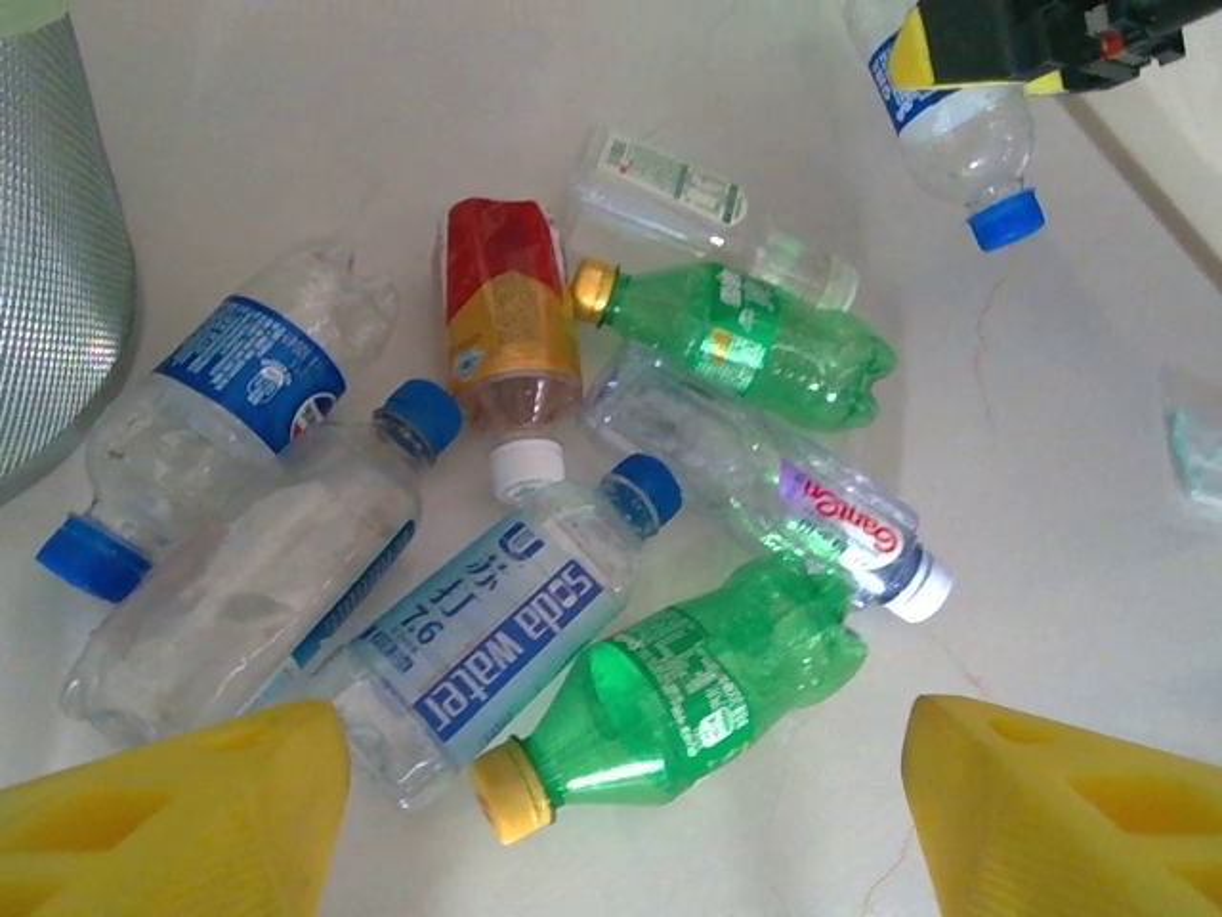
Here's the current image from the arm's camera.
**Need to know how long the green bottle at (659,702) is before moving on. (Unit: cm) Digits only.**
15.9

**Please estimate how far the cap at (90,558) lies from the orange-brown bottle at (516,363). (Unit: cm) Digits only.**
16.1

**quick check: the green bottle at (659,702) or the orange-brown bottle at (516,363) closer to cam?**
green bottle

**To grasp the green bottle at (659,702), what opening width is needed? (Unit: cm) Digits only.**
5.5

